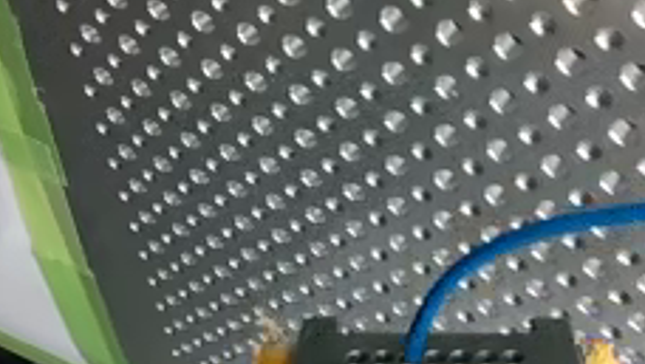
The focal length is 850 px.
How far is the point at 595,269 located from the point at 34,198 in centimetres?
30.6

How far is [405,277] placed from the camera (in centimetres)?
35.7

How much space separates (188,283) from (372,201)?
15.0 centimetres

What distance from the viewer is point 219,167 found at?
1.236ft

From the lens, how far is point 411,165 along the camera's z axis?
0.312 meters

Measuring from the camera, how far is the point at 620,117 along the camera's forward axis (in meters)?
0.254

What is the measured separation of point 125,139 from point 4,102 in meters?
0.073

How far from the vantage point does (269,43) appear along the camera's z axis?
1.032 feet

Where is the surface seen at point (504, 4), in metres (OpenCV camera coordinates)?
(0.054, -0.053, 0.253)

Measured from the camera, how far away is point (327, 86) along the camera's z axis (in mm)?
312

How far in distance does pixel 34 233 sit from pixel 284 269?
6.81 inches

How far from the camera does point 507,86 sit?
0.269 metres

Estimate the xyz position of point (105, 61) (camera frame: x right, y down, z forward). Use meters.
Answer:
(-0.088, -0.049, 0.371)

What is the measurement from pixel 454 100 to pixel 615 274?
85 millimetres

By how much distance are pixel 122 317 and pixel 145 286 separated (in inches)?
1.96

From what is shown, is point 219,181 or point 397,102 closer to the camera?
point 397,102

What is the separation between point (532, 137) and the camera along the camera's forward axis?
27.9 cm

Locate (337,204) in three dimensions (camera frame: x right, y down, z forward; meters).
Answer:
(0.006, 0.009, 0.352)

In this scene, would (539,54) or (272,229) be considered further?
(272,229)

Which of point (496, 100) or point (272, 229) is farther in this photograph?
point (272, 229)

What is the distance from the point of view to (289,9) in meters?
0.300

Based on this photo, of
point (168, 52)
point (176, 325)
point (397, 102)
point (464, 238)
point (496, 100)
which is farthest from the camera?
point (176, 325)

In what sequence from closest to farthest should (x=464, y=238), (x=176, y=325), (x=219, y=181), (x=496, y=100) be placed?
(x=496, y=100) < (x=464, y=238) < (x=219, y=181) < (x=176, y=325)
